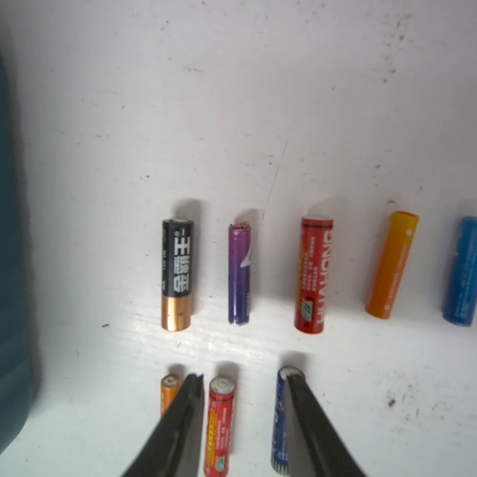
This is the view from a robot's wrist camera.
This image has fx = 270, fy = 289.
the black-and-gold battery seen at <178, 274> lateral side vs the fingertips: left
TCP lateral offset to the small red battery seen at <220, 422>: left by 0.9 cm
Cam-frame TCP up/down to face the small red battery seen at <220, 422>: down
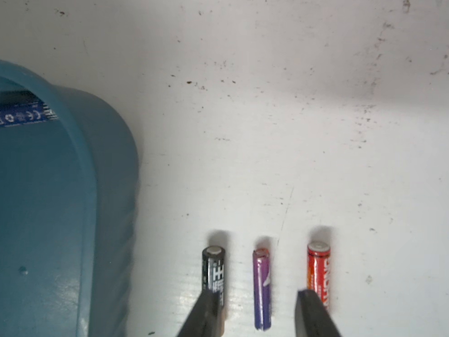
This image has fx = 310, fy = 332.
the red battery seen at <317, 268> lateral side vs the fingertips: right
